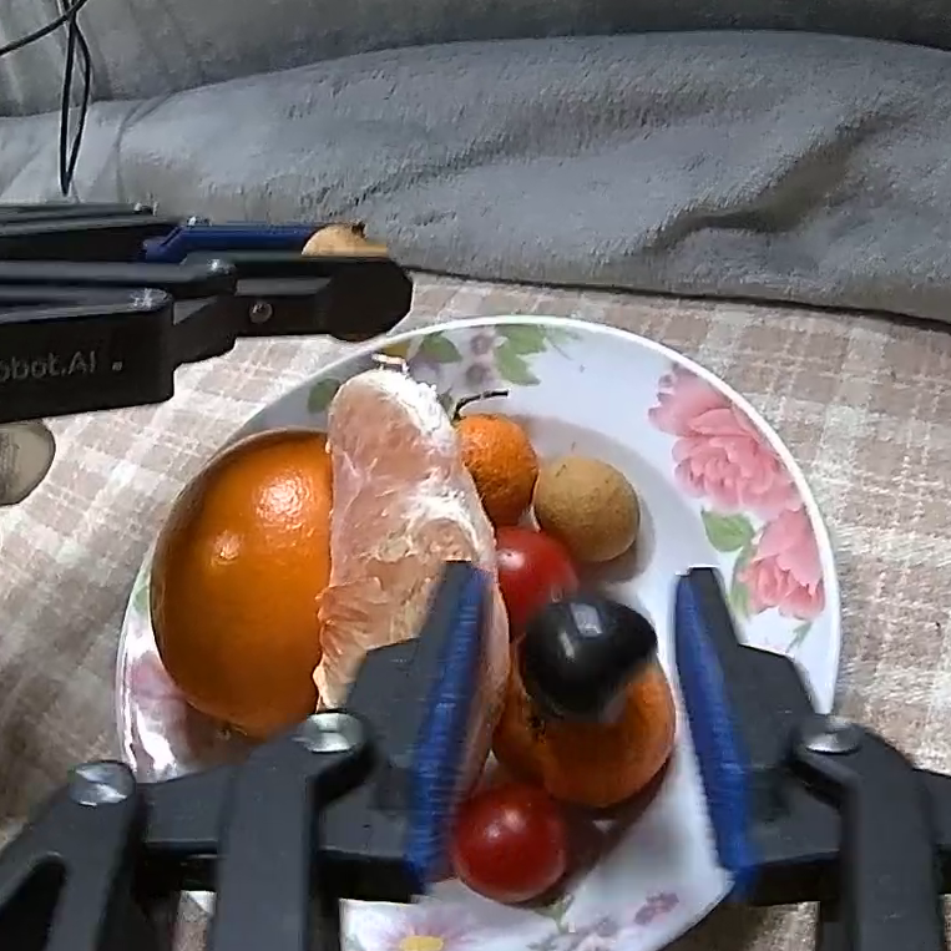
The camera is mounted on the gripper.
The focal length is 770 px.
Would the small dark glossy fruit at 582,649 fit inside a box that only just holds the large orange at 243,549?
yes
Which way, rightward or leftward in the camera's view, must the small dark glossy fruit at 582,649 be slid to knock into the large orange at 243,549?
leftward
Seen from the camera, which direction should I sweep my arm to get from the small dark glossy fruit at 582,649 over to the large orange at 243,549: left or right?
left
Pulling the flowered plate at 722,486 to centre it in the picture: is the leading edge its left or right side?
left
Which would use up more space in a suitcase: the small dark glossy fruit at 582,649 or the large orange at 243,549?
the large orange
